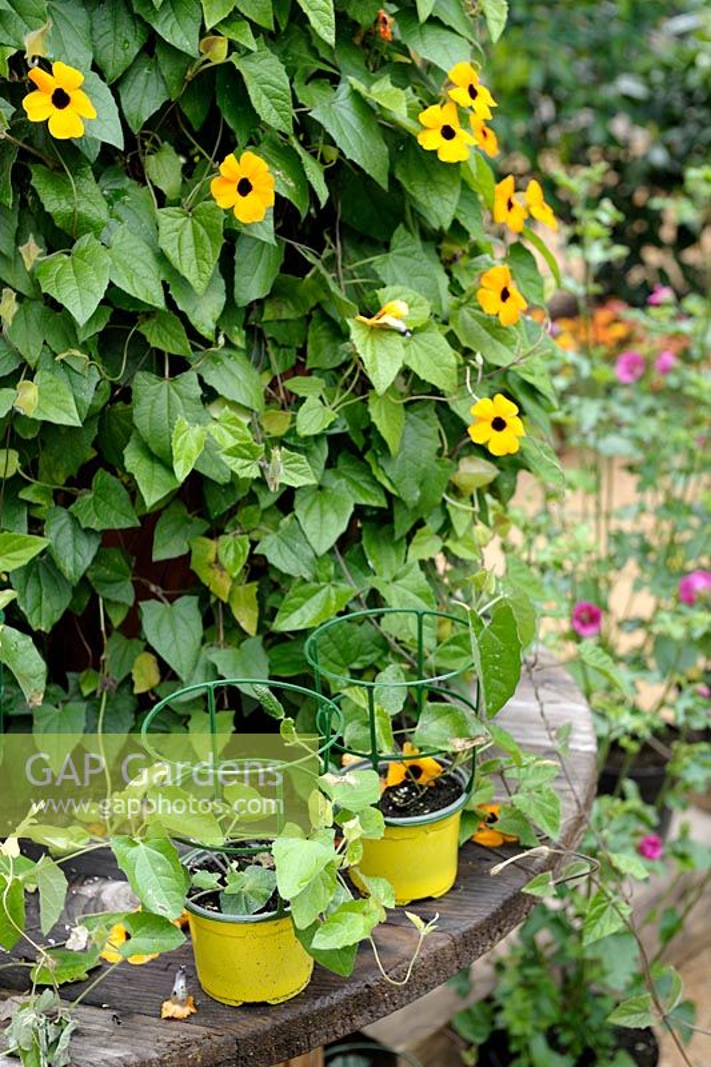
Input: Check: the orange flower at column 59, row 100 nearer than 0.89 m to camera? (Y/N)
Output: N
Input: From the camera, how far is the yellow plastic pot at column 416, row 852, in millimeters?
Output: Maybe 1470 mm.
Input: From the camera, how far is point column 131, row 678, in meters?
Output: 1.631 m, roughly.
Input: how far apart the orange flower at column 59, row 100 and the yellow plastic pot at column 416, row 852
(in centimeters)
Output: About 58.5 cm apart.
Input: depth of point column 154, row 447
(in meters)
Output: Depth: 1.500 m.
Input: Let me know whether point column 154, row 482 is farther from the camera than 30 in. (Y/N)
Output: Y
